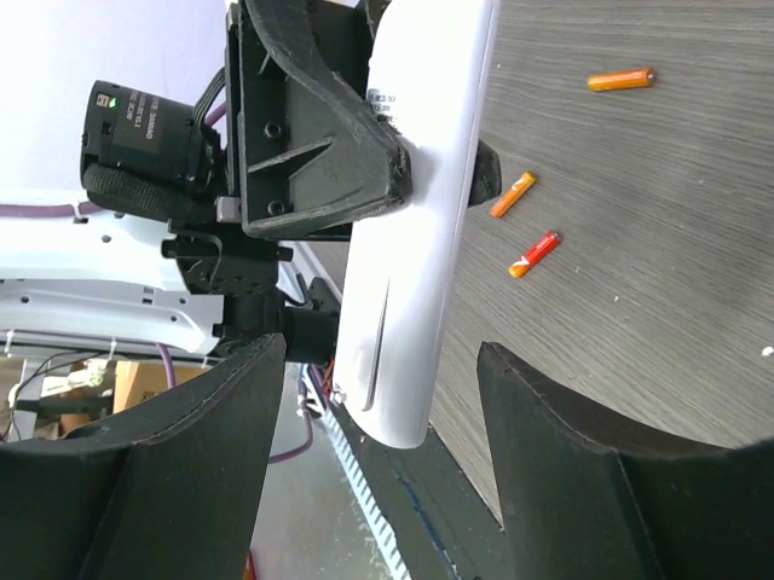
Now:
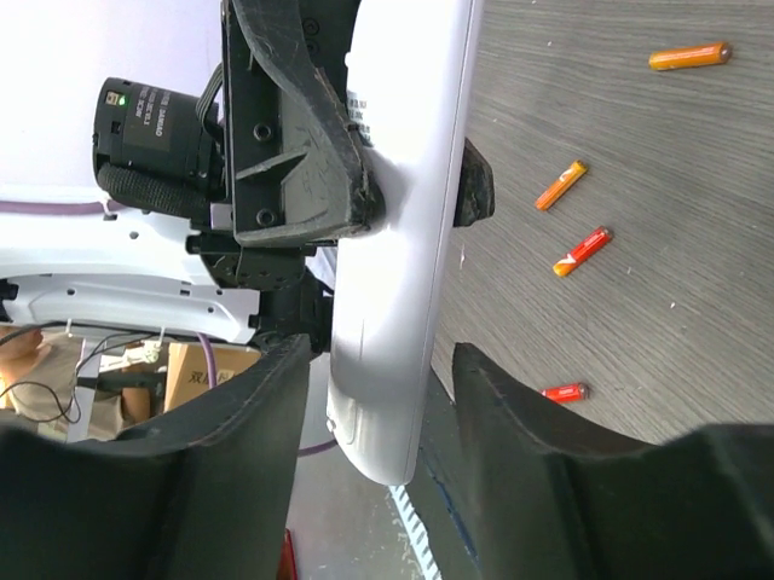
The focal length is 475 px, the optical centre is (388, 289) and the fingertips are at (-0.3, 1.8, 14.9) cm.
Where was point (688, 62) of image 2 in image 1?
[621, 84]
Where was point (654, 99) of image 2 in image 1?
[593, 116]
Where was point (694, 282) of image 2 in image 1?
[634, 277]
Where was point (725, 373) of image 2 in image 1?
[663, 357]
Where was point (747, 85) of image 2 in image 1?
[671, 105]
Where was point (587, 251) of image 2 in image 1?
[539, 254]
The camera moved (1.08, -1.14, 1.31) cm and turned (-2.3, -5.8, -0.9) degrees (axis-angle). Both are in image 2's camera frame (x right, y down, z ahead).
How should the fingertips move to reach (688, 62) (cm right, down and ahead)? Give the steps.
In image 1: (621, 84)
Lens distortion: small, but the parallax is too slight for a reliable depth
Depth by eye ≈ 26.2 cm
Right of the camera ≈ 16.8 cm
Down from the camera ≈ -12.7 cm
Offset = (right, down, depth) - fingertips = (16.8, -12.7, 26.2) - (-0.3, 1.8, 14.9) = (17.1, -14.5, 11.3) cm
Between the fingers? no
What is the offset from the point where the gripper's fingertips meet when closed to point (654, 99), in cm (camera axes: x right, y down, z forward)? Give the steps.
In image 1: (593, 116)
Lens distortion: small, but the parallax is too slight for a reliable depth
Depth by eye ≈ 28.5 cm
Right of the camera ≈ 16.2 cm
Down from the camera ≈ -11.6 cm
Offset = (right, down, depth) - fingertips = (16.2, -11.6, 28.5) - (-0.3, 1.8, 14.9) = (16.5, -13.4, 13.6) cm
Between the fingers? no
